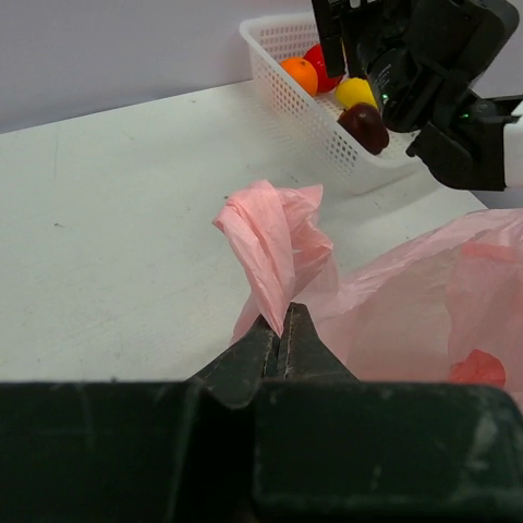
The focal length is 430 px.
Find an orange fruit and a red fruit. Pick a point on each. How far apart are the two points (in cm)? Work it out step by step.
Orange fruit: at (298, 68), depth ≈ 67.7 cm
Red fruit: at (361, 120), depth ≈ 65.5 cm
Offset in the image plane ≈ 13.3 cm
Depth offset = 67.7 - 65.5 = 2.2 cm
Distance = sqrt(offset in the image plane^2 + depth offset^2) = sqrt(13.3^2 + 2.2^2) = 13.5 cm
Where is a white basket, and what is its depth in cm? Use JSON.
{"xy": [276, 38], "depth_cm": 70.1}
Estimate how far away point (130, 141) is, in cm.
59.5
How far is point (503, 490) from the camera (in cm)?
3.0
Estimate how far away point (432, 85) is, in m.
0.328
